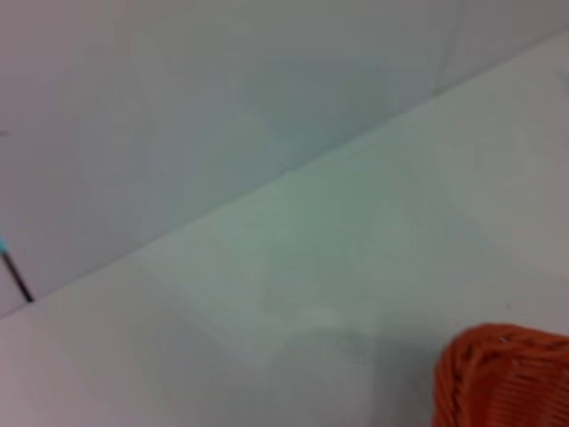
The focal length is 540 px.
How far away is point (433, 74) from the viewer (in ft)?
1.636

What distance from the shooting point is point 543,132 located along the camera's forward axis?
1.613 ft

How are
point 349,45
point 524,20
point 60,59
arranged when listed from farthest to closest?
point 524,20 > point 349,45 > point 60,59

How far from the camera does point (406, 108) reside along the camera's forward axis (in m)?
0.502

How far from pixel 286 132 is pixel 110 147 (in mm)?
138

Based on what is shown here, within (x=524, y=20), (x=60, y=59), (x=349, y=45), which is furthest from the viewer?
(x=524, y=20)

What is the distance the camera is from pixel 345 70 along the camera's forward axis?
0.414 m

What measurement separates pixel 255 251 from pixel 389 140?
0.559 ft

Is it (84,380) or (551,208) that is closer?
(84,380)

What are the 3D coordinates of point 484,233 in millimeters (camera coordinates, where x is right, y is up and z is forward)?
(155, -13, 410)

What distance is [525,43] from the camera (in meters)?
0.577

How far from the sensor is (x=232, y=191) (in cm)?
42.0

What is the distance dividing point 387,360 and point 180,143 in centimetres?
19.5

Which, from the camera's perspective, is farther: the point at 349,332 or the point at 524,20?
the point at 524,20

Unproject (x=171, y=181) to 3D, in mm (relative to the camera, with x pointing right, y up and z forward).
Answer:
(-75, 24, 380)

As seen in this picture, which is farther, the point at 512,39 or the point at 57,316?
the point at 512,39

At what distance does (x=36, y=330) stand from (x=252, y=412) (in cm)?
14.8

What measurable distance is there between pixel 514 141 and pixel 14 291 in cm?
41.5

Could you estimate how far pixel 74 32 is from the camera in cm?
28.1

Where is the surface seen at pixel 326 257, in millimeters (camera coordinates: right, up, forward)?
(35, -30, 391)

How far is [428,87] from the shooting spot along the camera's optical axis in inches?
19.87

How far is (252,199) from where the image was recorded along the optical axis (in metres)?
0.427

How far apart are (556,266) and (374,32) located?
0.220m
